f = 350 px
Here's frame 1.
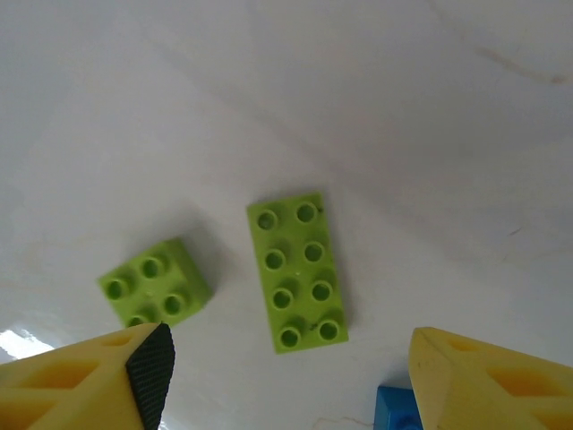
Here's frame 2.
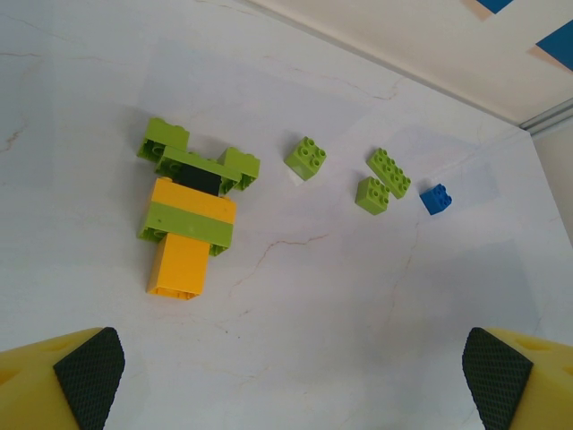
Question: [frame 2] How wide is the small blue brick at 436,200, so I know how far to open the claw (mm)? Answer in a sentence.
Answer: I'd say 34 millimeters.

